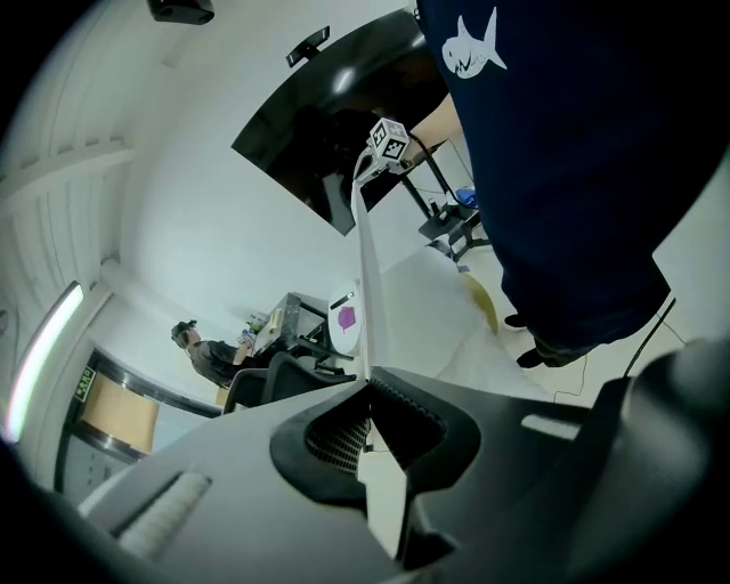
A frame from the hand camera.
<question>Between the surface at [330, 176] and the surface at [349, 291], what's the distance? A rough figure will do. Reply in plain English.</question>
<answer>95 centimeters</answer>
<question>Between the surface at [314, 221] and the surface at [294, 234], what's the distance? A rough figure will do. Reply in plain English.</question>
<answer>18 centimeters</answer>
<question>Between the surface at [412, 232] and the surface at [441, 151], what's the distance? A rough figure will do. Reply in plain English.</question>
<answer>69 centimeters</answer>
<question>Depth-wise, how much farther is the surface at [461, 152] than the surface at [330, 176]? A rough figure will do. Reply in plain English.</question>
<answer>Roughly 34 centimeters farther from the camera.</answer>
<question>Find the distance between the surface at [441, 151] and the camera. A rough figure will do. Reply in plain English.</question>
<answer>The depth is 102 centimeters.</answer>
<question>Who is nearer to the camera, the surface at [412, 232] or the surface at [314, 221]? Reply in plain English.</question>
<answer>The surface at [314, 221] is the nearer one.</answer>
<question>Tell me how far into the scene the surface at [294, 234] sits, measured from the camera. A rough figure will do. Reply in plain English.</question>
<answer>I'd say 126 centimeters.</answer>
